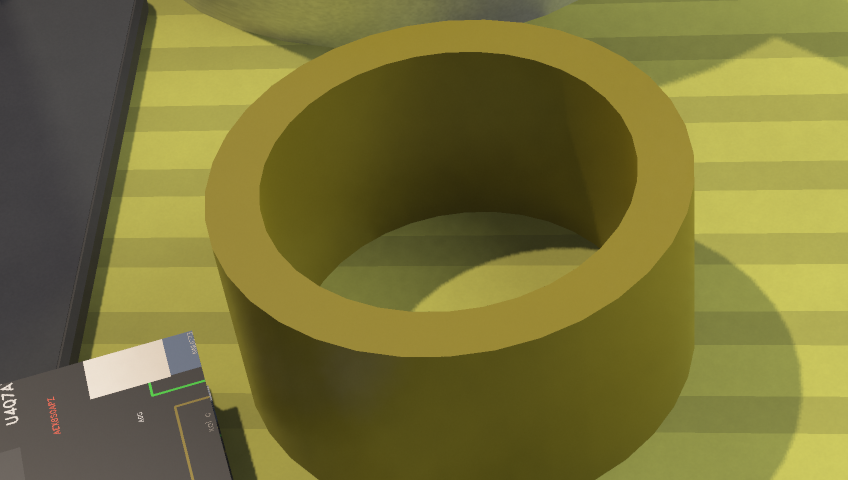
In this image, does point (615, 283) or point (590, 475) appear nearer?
point (615, 283)

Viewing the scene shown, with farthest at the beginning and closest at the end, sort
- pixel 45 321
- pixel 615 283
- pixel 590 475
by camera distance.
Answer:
pixel 45 321
pixel 590 475
pixel 615 283

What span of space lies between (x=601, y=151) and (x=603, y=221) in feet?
0.07

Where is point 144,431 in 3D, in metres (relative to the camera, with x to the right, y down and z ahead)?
(-0.056, 0.038, 0.354)

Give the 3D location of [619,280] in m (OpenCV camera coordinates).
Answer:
(0.036, 0.007, 0.329)

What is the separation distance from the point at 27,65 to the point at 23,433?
13.5cm

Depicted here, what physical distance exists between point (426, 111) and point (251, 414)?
7.7cm

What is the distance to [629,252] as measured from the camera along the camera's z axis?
0.33 metres

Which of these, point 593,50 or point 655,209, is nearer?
point 655,209

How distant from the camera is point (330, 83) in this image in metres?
0.38

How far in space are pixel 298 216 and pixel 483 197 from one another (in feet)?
0.16

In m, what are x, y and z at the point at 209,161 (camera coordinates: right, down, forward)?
(-0.053, -0.019, 0.438)

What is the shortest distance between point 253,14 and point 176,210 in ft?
0.22

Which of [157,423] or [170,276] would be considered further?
[170,276]

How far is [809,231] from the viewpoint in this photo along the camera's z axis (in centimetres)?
39.9

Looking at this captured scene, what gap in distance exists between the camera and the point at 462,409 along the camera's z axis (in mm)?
330

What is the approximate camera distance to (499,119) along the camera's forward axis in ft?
1.29

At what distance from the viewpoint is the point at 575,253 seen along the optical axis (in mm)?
402

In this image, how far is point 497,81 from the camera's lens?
0.39m

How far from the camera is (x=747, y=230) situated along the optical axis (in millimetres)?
401

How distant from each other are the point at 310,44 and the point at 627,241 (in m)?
0.16

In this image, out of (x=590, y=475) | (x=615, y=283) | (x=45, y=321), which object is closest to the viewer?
(x=615, y=283)

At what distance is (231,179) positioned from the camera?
0.36 metres
